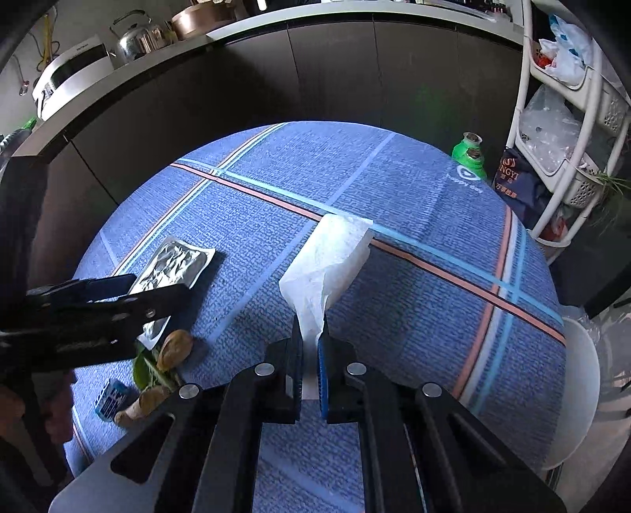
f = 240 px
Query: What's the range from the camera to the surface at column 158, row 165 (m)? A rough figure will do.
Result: Looks like 0.56 meters.
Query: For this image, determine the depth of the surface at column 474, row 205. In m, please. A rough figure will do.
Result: Approximately 0.17 meters.
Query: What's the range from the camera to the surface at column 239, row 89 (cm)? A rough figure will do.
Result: Estimated at 78 centimeters.
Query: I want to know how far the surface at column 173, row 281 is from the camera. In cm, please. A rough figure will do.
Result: It's about 17 centimeters away.
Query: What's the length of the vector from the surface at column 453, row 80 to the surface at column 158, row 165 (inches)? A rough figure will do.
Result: Close to 42 inches.
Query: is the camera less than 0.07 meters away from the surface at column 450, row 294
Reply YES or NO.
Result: NO.
